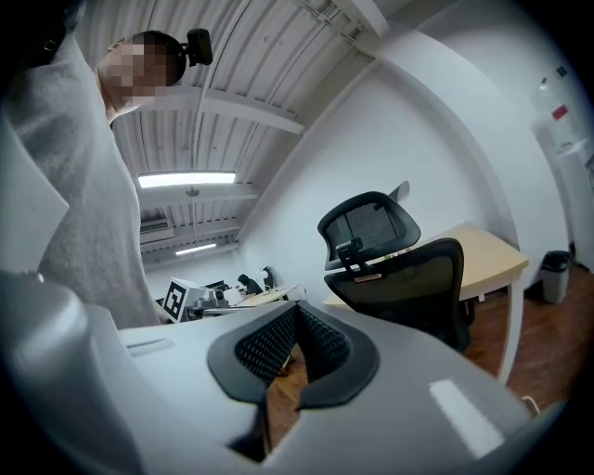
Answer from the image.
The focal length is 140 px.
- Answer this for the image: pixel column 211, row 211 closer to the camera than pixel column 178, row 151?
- No.
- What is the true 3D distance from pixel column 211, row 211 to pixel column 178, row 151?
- 1.91 m.
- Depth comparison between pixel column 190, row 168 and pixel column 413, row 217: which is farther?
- Pixel column 190, row 168.
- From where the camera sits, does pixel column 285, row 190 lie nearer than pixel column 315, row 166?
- No.
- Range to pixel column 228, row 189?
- 2.45 m.
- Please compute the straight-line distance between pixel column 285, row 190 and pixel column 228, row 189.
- 1.11 m.
